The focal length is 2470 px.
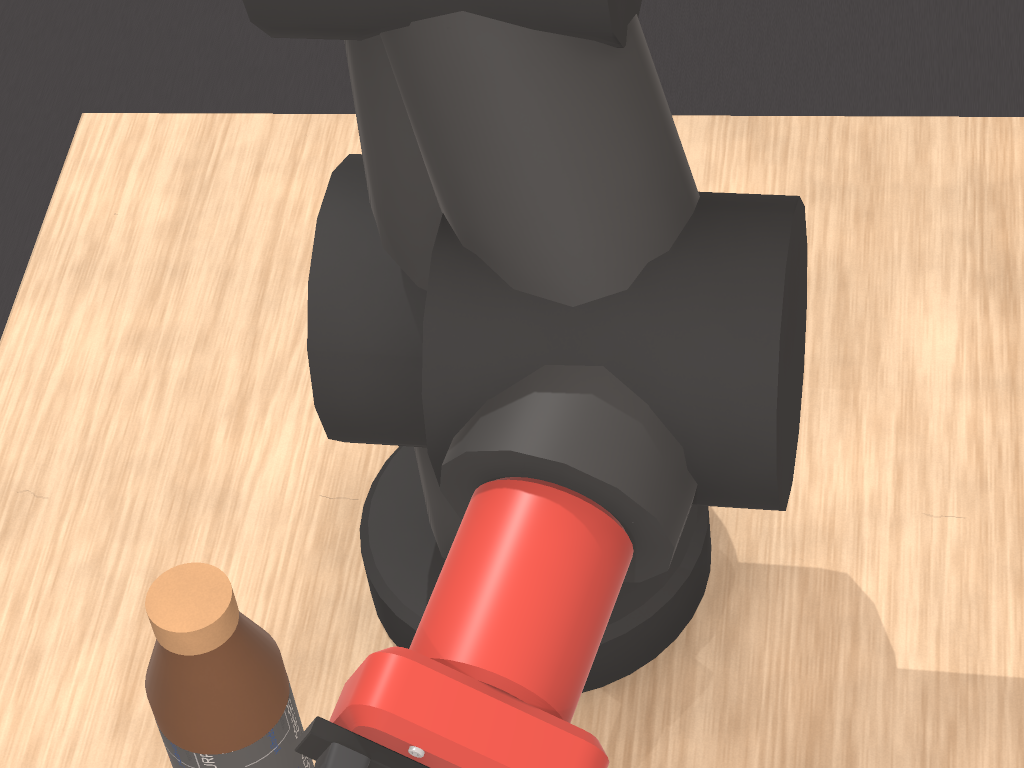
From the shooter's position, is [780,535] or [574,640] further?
[780,535]

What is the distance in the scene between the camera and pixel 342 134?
3.985ft

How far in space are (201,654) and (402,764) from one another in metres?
0.115

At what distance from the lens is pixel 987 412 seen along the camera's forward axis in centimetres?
105.0

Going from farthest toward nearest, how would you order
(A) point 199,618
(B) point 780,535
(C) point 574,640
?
1. (B) point 780,535
2. (A) point 199,618
3. (C) point 574,640

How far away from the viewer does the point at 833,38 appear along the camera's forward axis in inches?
84.77

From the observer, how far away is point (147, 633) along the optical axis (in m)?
1.017

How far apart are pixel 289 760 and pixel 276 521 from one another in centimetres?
17.8

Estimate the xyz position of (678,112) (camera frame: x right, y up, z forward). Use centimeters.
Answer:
(14.2, 23.2, 210.9)

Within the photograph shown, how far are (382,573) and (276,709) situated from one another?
0.398ft

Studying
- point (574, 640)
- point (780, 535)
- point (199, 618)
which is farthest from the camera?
point (780, 535)

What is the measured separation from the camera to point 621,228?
794 millimetres

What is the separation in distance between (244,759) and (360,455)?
22.5cm

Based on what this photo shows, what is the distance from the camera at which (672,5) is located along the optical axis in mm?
2207

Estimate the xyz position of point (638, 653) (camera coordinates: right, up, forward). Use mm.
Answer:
(50, -106, 967)

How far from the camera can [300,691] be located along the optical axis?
0.989 metres

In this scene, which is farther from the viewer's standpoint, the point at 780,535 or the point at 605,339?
the point at 780,535

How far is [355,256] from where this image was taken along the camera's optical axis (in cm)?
86.6

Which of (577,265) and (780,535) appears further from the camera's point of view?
(780,535)

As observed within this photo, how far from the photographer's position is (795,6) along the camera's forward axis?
7.178ft

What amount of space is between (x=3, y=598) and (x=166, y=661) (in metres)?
0.210

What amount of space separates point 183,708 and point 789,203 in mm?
271

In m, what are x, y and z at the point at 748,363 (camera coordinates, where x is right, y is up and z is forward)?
(0.075, 0.007, 0.788)
